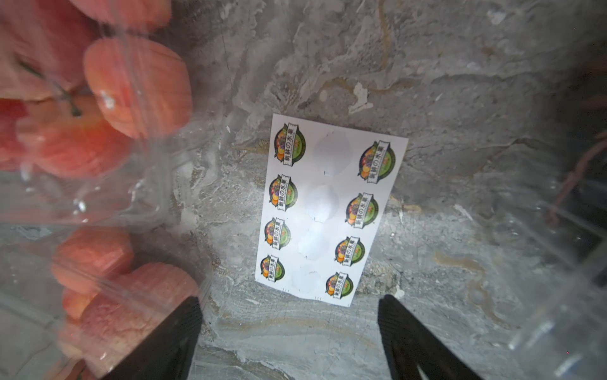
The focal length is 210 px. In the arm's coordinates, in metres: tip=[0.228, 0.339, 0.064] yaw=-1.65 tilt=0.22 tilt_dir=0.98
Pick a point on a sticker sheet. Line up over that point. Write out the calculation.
Sticker sheet: at (328, 211)
Spot straight below the gripper: (308, 238)
Gap right in the picture: about 0.012 m
Gap up in the picture: about 0.021 m
Picture right, in the arm's axes = (cos(yaw), sin(yaw)) = (cos(-1.65), sin(-1.65)) = (-0.079, -0.997)
Picture up, in the arm's axes = (-sin(yaw), cos(yaw)) = (0.997, -0.079)
Move = gap right * picture right + gap up * picture up = 0.012 * (-0.079, -0.997) + 0.021 * (0.997, -0.079) = (0.020, -0.014) m
New position = tip + move = (0.228, 0.339) + (0.020, -0.014) = (0.248, 0.325) m
Distance to move = sqrt(0.020^2 + (-0.014)^2) = 0.024 m
Lined up before moving (within 0.02 m)? 0.024 >= 0.02, so no
